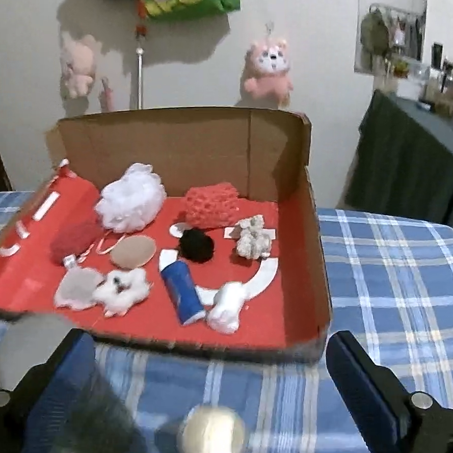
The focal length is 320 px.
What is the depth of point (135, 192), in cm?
37.4
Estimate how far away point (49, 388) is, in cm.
7.3
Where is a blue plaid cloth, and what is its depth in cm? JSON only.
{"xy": [407, 288], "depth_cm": 31.6}
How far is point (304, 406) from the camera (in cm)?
23.0
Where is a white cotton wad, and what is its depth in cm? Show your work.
Position in the image: (130, 203)
Endpoints: (103, 224), (159, 178)
Apparent size = √((159 - 103)² + (224 - 178)²) = 72 px
Real size ≈ 9.2 cm
Distance = focal length · real size / apparent size = 320 · 9.2 / 72 = 40.9 cm
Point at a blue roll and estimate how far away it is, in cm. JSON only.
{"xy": [178, 279], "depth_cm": 32.1}
